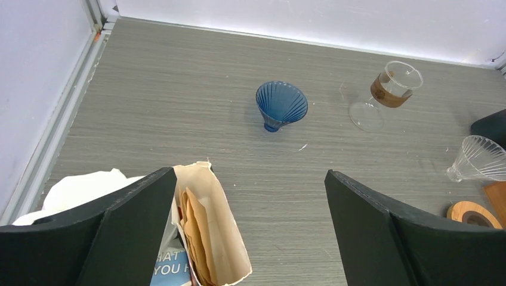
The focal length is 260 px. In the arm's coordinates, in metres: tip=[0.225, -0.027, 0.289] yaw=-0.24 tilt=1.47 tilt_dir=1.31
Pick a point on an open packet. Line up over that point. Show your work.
Open packet: pixel (230, 235)
Spot straight below the gripper: (226, 241)
Gap right in the image ≈ 0.003 m
Gap up in the image ≈ 0.006 m
Image right, in the arm's axes = (cos(yaw), sin(yaw)) = (cos(-0.24), sin(-0.24)) = (0.971, -0.238)
Image up, in the arm's axes = (-sin(yaw), cos(yaw)) = (0.238, 0.971)
Move = gap right × image right + gap up × image up = 0.003 × (0.971, -0.238) + 0.006 × (0.238, 0.971) = (0.004, 0.005) m
Target = tip + move = (0.225, -0.027) + (0.004, 0.005) = (0.229, -0.022) m
Length of the move = √(0.004² + 0.005²) = 0.006 m
Lined up before the move (within 0.02 m)? 0.006 < 0.02, so yes
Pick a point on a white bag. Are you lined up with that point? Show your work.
White bag: pixel (77, 190)
Spot straight below the gripper: (226, 241)
Gap right in the image ≈ -0.213 m
Gap up in the image ≈ 0.084 m
Image right, in the arm's axes = (cos(yaw), sin(yaw)) = (cos(-0.24), sin(-0.24)) = (0.971, -0.238)
Image up, in the arm's axes = (-sin(yaw), cos(yaw)) = (0.238, 0.971)
Move = gap right × image right + gap up × image up = -0.213 × (0.971, -0.238) + 0.084 × (0.238, 0.971) = (-0.187, 0.132) m
Target = tip + move = (0.225, -0.027) + (-0.187, 0.132) = (0.038, 0.105) m
Length of the move = √((-0.187)² + 0.132²) = 0.229 m
Lined up (within 0.02 m)? 0.229 ≥ 0.02, so no
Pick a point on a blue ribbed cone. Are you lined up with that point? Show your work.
Blue ribbed cone: pixel (281, 104)
Spot straight below the gripper: (226, 241)
Gap right in the image ≈ 0.093 m
Gap up in the image ≈ 0.266 m
Image right, in the arm's axes = (cos(yaw), sin(yaw)) = (cos(-0.24), sin(-0.24)) = (0.971, -0.238)
Image up, in the arm's axes = (-sin(yaw), cos(yaw)) = (0.238, 0.971)
Move = gap right × image right + gap up × image up = 0.093 × (0.971, -0.238) + 0.266 × (0.238, 0.971) = (0.154, 0.236) m
Target = tip + move = (0.225, -0.027) + (0.154, 0.236) = (0.379, 0.209) m
Length of the move = √(0.154² + 0.236²) = 0.282 m
Lined up (within 0.02 m)? 0.282 ≥ 0.02, so no
